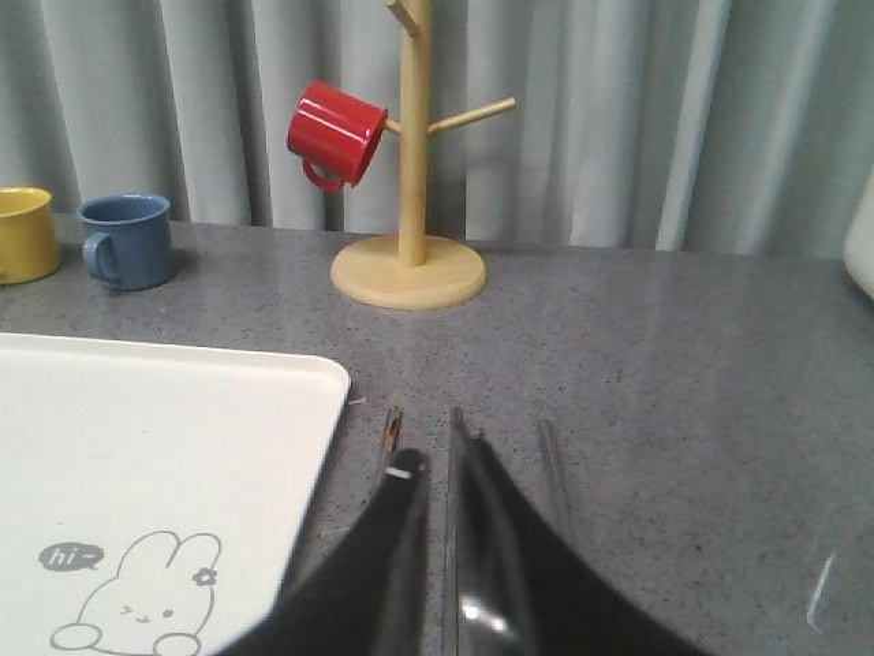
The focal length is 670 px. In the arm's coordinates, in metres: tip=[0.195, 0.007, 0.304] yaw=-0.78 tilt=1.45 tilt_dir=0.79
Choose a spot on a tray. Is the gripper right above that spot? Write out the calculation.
Tray: at (159, 465)
Where the gripper would land: below the picture
Gap right in the picture ≈ -0.170 m
Gap up in the picture ≈ 0.224 m
Picture right, in the arm's axes = (cos(yaw), sin(yaw)) = (cos(-0.78), sin(-0.78)) = (0.711, -0.703)
Picture up, in the arm's axes = (-sin(yaw), cos(yaw)) = (0.703, 0.711)
Move = gap right · picture right + gap up · picture up = -0.170 · (0.711, -0.703) + 0.224 · (0.703, 0.711) = (0.037, 0.279) m
New position = tip + move = (0.195, 0.007) + (0.037, 0.279) = (0.232, 0.286) m
Length of the move = √(0.037² + 0.279²) = 0.281 m
Lined up (within 0.02 m)? 0.281 ≥ 0.02, so no
